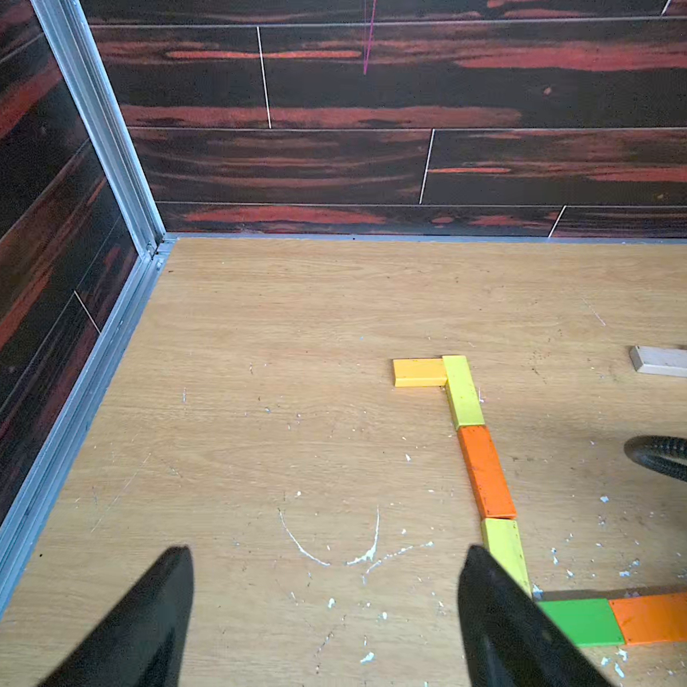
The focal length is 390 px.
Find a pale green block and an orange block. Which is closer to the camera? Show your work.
Pale green block: at (461, 387), depth ≈ 43.7 cm
Orange block: at (481, 456), depth ≈ 38.9 cm
Depths: 38.9 < 43.7
Closer to the camera: orange block
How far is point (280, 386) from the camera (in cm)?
45.9
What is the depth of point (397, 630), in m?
0.31
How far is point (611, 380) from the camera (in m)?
0.45
